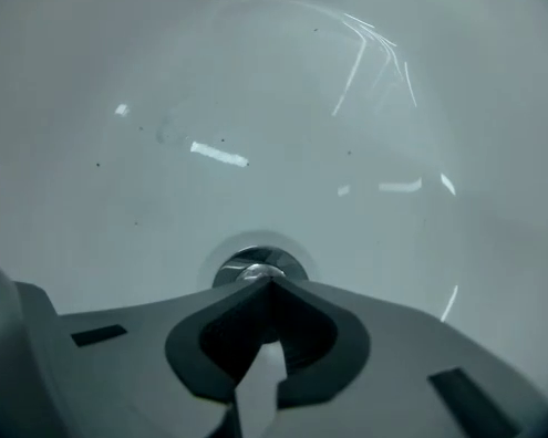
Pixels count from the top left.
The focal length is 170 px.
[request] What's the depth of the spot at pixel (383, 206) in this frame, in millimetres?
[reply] Its depth is about 229 millimetres.
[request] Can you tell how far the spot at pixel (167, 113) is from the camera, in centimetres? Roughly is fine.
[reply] 18 centimetres, roughly.
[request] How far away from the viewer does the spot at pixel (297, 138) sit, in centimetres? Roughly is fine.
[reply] Its depth is about 21 centimetres.
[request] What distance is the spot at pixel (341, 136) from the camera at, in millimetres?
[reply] Estimated at 215 millimetres.
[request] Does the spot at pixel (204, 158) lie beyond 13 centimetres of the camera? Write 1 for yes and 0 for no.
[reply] 1
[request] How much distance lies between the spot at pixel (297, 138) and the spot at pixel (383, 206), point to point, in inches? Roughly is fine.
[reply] Somewhere around 6 inches.
